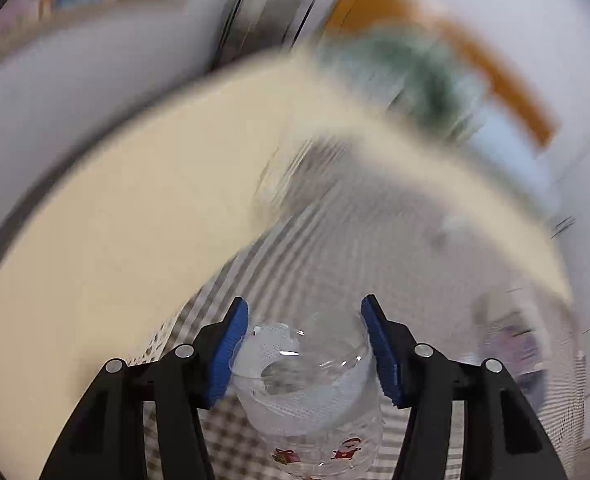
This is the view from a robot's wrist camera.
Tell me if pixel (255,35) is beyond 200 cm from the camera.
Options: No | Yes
No
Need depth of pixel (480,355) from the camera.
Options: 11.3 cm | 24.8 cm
24.8 cm
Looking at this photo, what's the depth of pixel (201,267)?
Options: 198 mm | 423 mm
198 mm
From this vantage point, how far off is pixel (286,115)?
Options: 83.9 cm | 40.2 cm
40.2 cm
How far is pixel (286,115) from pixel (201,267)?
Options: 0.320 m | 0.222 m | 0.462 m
0.320 m
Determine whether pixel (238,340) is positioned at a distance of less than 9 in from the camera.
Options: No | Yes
Yes
